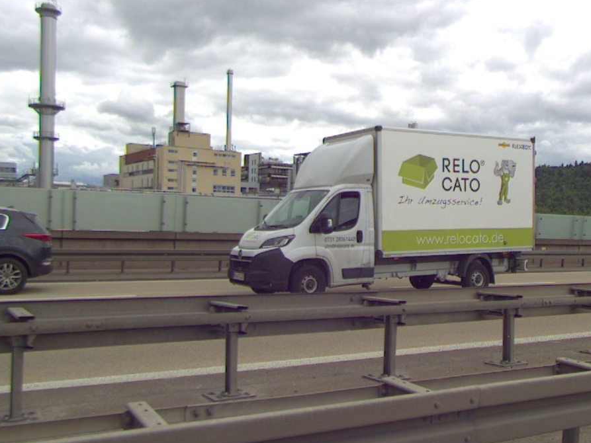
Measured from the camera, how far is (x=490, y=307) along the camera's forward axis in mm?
5975

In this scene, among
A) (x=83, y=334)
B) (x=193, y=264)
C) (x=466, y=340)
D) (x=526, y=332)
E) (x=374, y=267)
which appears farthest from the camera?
(x=193, y=264)

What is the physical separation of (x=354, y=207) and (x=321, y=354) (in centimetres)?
819

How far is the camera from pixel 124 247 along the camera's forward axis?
56.2ft

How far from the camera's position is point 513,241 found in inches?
549

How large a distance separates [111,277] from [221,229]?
15.0ft

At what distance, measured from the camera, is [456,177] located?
13154 mm

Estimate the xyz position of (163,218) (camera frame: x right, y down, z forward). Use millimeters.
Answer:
(-3694, -77, 18920)

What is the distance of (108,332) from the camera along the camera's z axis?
177 inches

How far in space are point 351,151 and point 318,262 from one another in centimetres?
316

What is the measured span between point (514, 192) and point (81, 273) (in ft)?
30.1

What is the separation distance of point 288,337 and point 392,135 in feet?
23.7

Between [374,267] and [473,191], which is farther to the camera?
[473,191]

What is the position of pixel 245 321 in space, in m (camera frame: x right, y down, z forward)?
(-0.34, 0.67, 4.57)

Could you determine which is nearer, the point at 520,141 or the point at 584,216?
the point at 520,141

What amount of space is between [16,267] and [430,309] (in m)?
9.61

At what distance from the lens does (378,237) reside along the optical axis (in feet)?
40.5

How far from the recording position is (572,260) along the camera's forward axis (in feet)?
85.2

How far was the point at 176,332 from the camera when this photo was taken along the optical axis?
4717 millimetres

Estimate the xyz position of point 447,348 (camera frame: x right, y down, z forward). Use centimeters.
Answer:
(150, 120, 627)

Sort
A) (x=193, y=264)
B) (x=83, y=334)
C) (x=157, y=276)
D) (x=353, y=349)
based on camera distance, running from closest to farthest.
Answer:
1. (x=83, y=334)
2. (x=353, y=349)
3. (x=157, y=276)
4. (x=193, y=264)

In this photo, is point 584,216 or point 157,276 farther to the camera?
point 584,216

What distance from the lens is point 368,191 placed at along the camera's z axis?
1248 centimetres
